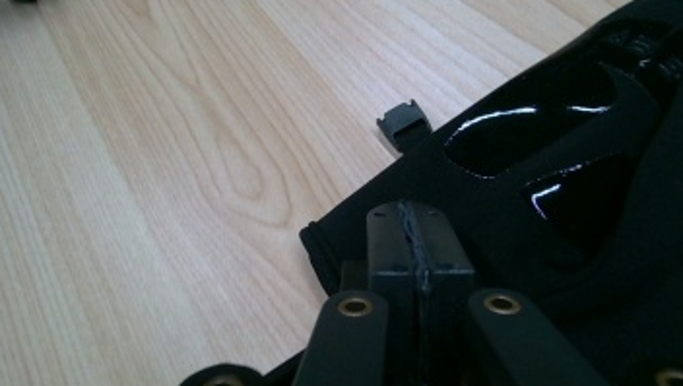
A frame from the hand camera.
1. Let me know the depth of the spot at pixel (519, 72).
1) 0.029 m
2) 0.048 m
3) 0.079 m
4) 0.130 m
4
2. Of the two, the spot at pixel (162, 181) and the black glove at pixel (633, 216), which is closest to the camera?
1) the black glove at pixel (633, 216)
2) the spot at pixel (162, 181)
1
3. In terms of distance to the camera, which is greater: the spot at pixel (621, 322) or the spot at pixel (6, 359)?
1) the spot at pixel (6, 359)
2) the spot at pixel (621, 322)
1
